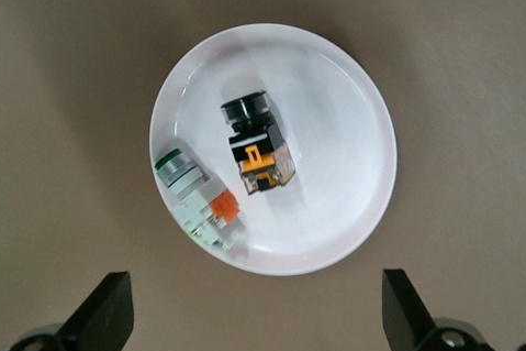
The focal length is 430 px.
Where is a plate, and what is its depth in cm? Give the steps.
Location: (376, 153)
Opposite edges: (273, 24), (273, 275)
Size in the image = 275 - 24 = 251 px
Real size ≈ 18.4 cm
Distance from the camera = focal length * real size / size in the image = 430 * 18.4 / 251 = 31.5 cm
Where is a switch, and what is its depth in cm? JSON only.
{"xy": [257, 146], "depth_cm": 28.6}
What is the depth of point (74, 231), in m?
0.380
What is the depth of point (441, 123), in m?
0.290
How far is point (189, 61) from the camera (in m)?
0.307
